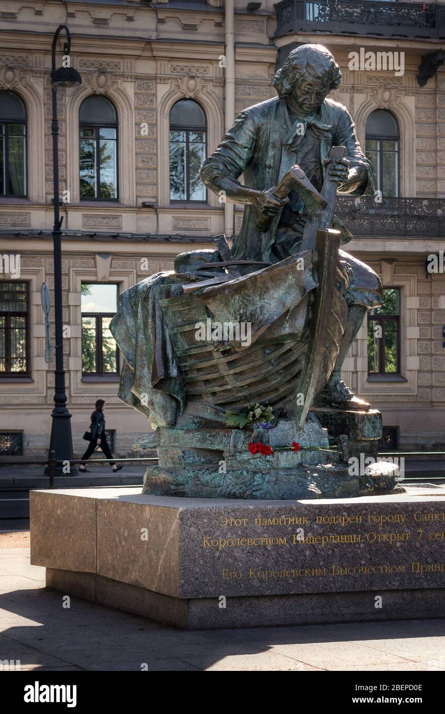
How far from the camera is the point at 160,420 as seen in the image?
26.9 feet

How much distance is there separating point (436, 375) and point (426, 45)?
700 cm

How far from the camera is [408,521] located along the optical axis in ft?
22.9

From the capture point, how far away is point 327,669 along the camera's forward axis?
218 inches

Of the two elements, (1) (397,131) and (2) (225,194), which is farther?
(1) (397,131)

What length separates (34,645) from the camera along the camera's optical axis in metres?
6.33

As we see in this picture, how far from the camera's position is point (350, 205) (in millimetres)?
25732

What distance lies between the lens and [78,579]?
8181 mm

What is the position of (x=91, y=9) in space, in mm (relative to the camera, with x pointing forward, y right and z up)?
(25451, -2632, 6969)

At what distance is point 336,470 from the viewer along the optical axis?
7.55 metres

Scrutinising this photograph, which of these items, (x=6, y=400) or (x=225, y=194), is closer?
(x=225, y=194)

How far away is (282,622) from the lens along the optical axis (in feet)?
22.1

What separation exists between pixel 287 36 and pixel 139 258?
18.1 ft

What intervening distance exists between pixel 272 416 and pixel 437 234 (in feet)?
65.8

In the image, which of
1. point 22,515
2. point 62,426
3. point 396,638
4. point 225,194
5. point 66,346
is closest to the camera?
point 396,638

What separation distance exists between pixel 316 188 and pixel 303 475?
6.77 feet

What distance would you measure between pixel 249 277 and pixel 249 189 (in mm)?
889

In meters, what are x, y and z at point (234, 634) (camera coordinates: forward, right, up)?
(6.47, 0.06, -1.42)

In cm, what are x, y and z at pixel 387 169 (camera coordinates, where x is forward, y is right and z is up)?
(2756, 358, 408)

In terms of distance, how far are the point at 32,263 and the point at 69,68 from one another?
510 centimetres

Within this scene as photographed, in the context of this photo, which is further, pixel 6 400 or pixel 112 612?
pixel 6 400

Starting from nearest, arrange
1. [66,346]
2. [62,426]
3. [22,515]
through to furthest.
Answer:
[22,515], [62,426], [66,346]

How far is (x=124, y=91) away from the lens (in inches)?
1010
